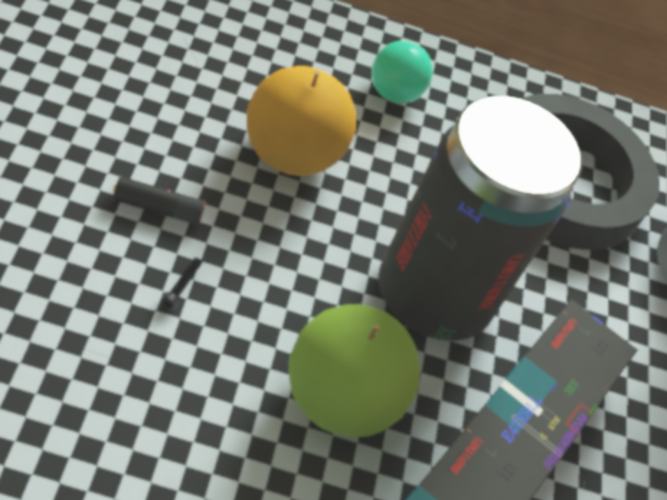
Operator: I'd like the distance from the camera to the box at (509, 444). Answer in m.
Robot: 0.540
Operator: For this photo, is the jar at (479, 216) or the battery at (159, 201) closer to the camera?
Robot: jar
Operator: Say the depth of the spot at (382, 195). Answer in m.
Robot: 0.668
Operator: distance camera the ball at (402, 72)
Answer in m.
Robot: 0.690
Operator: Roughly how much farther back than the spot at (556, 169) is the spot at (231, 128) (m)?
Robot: 0.141
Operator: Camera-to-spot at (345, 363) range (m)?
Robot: 0.520
